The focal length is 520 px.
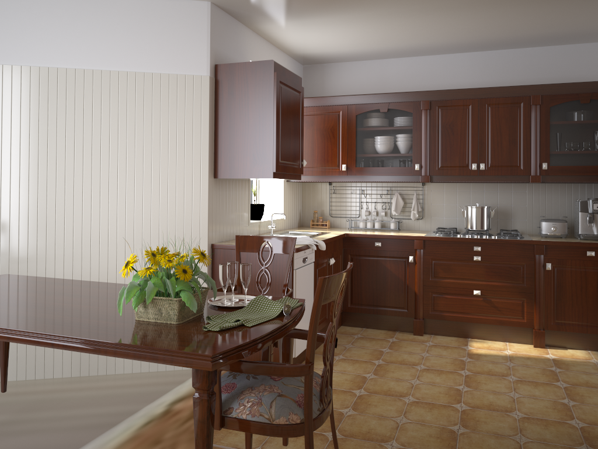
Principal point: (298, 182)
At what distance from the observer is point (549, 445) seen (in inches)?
94.8

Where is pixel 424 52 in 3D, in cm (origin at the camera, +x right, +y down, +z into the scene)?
(115, -119, 471)

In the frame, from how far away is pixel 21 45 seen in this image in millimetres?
3224

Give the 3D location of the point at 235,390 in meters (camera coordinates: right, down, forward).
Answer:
(-0.19, 0.63, 1.57)

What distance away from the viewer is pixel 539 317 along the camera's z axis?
3.92 meters

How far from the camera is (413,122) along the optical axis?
4.40m

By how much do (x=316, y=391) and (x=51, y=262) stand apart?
230 cm

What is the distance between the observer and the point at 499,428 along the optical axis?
2.58 m

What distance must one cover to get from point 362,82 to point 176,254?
364cm

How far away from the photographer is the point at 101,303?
1925 mm

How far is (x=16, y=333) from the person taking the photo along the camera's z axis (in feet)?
5.13

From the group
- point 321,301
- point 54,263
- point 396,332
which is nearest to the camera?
point 321,301

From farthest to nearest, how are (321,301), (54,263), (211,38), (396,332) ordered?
(396,332), (211,38), (54,263), (321,301)

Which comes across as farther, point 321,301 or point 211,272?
point 211,272

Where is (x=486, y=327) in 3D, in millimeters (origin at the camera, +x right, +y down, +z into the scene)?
(1485, 1145, 4095)

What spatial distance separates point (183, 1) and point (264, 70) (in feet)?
2.36

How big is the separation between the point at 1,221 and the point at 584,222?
416cm

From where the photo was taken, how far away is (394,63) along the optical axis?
16.2 ft

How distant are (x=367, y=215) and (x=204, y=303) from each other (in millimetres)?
3322

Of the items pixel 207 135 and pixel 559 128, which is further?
pixel 559 128

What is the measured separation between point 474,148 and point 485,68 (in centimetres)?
89

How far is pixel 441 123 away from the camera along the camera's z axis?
4.33 metres

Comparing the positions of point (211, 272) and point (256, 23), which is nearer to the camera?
point (211, 272)
